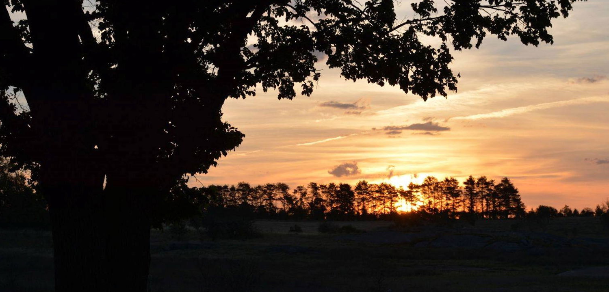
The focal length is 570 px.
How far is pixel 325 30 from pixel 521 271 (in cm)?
2861

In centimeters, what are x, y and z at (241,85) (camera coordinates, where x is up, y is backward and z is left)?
(103, -972, 108)

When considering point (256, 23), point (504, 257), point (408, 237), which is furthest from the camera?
point (408, 237)

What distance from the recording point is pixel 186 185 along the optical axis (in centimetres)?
991

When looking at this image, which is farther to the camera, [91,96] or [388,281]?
[388,281]

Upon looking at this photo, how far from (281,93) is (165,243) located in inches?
1705

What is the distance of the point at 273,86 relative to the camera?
11.9 meters

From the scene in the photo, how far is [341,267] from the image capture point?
34674 mm

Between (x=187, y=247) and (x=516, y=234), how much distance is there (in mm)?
33499

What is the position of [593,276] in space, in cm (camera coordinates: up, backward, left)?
(-679, -2960, -1501)

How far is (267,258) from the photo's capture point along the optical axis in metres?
41.3

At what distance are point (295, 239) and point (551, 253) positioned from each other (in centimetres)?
2915

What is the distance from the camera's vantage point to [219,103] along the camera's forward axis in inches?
343

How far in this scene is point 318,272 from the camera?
102 ft

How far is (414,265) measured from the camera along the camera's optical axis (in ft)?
123

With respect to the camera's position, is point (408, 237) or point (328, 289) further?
point (408, 237)

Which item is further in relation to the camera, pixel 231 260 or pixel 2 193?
pixel 231 260

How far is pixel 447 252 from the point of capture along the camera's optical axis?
1905 inches

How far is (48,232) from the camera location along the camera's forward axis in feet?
196

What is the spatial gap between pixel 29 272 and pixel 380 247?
3422 centimetres

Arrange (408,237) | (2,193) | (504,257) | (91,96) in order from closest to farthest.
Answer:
(91,96), (2,193), (504,257), (408,237)

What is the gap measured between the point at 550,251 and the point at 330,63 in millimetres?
42138

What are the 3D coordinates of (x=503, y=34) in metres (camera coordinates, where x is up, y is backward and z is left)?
(1.85, -9.45, -3.29)
